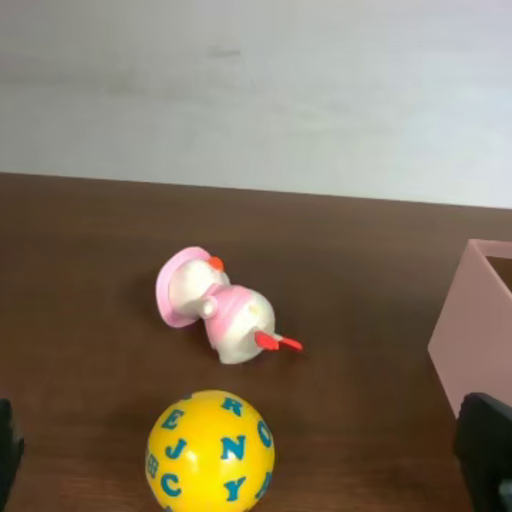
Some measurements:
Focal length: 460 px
**Question:** how far sideways is the yellow ball at column 209, row 452 from the tool tip
**Answer:** 0.6 inches to the left.

**Question:** Compute the distance along the gripper's forward axis from the finger tips to the yellow ball at column 209, row 452.
A) 3.4 inches B) 1.9 inches C) 6.2 inches D) 11.4 inches
**Answer:** A)

**Question:** What's the distance to the pink toy at column 198, row 293 from the camera position?
A) 1.5 inches B) 3.1 inches C) 6.6 inches D) 13.8 inches
**Answer:** D)

**Question:** State the up/down offset of the yellow ball at column 209, row 452 from the gripper's pointing line in the gripper's own frame.
A) 4.3 inches up B) 4.3 inches down
**Answer:** B)

**Question:** How far does the pink toy at column 198, row 293 sit to either side of the jaws?
A) 1.3 inches to the right B) 1.3 inches to the left
**Answer:** B)

